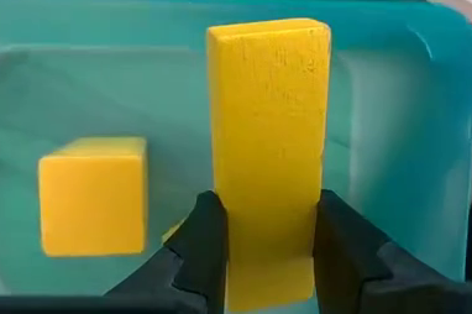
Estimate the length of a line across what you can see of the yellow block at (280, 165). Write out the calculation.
Actual size ≈ 2.4 cm
Endpoints: (213, 165), (320, 165)
Apparent size = 320 − 213 = 107 px
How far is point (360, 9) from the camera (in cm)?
12.2
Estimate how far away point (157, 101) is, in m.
0.178
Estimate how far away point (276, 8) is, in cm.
11.7
